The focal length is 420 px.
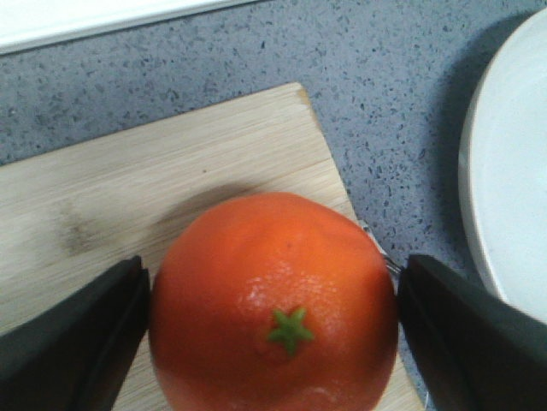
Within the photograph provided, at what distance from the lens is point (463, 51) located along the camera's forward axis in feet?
0.724

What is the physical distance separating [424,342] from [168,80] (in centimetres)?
13.3

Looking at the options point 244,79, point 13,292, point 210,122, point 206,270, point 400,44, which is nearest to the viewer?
point 206,270

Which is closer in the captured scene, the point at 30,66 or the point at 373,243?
the point at 373,243

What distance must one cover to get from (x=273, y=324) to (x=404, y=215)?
124 millimetres

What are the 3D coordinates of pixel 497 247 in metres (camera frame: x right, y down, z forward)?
(0.108, 0.030, 0.204)

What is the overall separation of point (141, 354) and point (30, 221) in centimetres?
5.5

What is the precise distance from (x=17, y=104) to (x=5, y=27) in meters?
0.026

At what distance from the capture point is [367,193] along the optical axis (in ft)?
0.624

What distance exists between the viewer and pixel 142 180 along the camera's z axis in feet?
0.480

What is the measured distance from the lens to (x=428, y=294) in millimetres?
95

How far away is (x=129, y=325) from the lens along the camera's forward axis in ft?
0.317

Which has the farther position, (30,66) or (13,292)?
(30,66)

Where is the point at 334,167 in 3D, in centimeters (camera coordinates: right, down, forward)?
(2.4, -0.8, 16.9)

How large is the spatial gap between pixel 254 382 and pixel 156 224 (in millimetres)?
75

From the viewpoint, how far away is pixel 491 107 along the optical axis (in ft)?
0.678

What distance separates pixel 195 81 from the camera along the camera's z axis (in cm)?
17.4

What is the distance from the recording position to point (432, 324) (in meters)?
0.094

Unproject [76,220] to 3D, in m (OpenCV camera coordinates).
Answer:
(-0.065, 0.011, 0.139)

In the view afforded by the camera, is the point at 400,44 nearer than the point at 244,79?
No

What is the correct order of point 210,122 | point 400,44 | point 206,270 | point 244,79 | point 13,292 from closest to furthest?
point 206,270, point 13,292, point 210,122, point 244,79, point 400,44

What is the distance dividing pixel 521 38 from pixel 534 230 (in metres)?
0.094

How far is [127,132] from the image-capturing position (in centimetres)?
14.7
